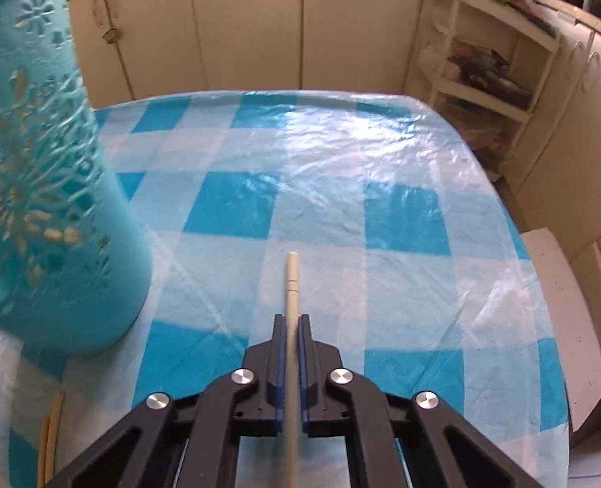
Compute the depth of pixel (x=381, y=282) in camera coordinates. Use mm.
=> 134 millimeters
What's the camera depth reading for pixel (x=441, y=205)? Use mm.
=> 162 millimeters
What's the distance from my viewpoint to pixel (x=413, y=71)? Use mm.
=> 708 millimeters
Pixel (x=273, y=70) — depth? Use mm.
=> 848 millimeters
Along the viewing direction, how far away is pixel (x=391, y=379)? Use mm.
=> 106 millimeters
What's the distance between pixel (x=273, y=70) and pixel (x=381, y=282)? Use mm.
=> 978 millimeters
Pixel (x=346, y=298) to pixel (x=413, y=71), how far? Use mm.
=> 902 millimeters
